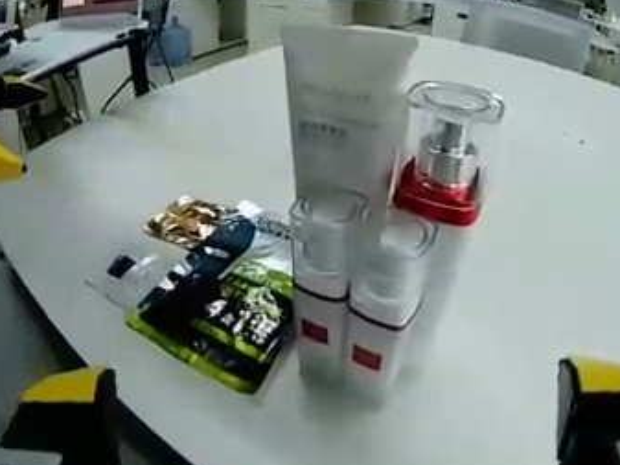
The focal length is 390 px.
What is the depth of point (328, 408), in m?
0.198
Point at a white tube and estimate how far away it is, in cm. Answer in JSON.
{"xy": [344, 70], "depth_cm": 15.1}
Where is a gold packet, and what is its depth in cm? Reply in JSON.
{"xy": [188, 217], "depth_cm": 34.0}
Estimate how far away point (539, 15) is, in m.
1.038
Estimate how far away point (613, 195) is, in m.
0.387
